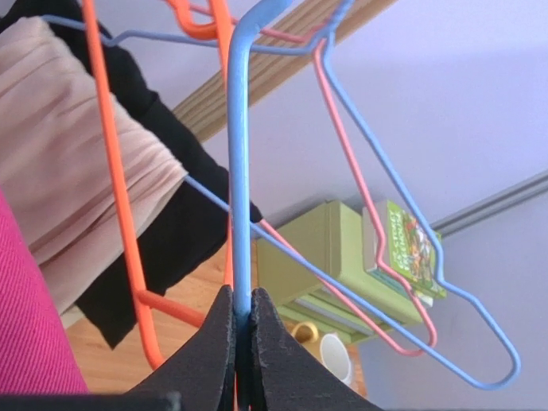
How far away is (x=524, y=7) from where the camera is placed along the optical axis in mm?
656

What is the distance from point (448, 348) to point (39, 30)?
93.5 centimetres

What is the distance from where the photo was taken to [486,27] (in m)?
0.673

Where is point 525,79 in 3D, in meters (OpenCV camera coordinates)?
(0.361, -0.180, 0.766)

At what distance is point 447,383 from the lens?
100.3 cm

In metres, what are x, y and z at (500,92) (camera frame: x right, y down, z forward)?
(0.333, -0.165, 0.782)

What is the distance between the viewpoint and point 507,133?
87.4 centimetres

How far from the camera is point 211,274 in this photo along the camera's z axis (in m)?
0.879

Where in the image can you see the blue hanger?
(240, 174)

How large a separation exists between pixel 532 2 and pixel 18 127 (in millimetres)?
605

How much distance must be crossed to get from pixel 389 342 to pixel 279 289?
251mm

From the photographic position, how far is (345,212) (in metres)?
0.906

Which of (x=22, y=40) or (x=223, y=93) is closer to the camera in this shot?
(x=22, y=40)

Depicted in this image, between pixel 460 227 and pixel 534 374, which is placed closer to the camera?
pixel 534 374

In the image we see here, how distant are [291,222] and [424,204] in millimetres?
272

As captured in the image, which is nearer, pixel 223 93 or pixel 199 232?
pixel 199 232

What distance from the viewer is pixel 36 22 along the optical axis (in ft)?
1.196

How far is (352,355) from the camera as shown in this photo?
1091mm
